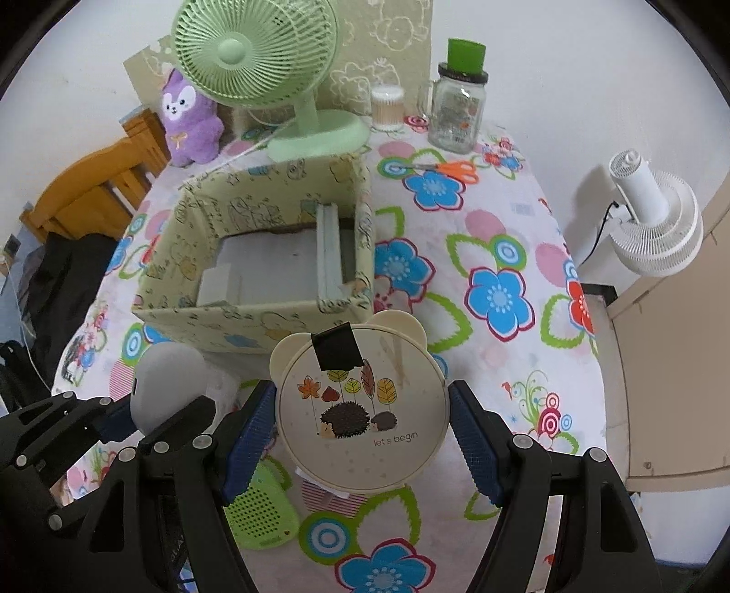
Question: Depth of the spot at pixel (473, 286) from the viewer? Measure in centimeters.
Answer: 27

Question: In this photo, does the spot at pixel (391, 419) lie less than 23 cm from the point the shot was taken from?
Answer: yes

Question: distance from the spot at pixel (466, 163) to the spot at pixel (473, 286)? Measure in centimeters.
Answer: 22

